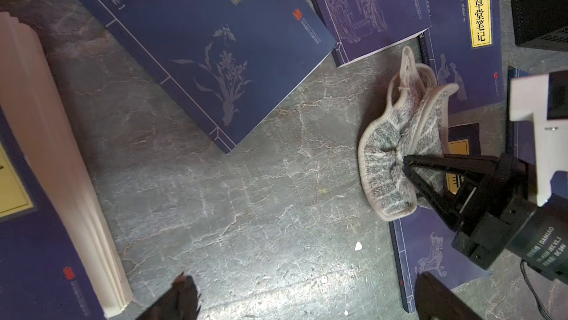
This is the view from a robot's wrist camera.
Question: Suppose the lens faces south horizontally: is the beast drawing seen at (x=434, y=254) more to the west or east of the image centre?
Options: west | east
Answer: west

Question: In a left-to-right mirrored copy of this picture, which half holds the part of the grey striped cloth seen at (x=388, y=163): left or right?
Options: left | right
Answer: left

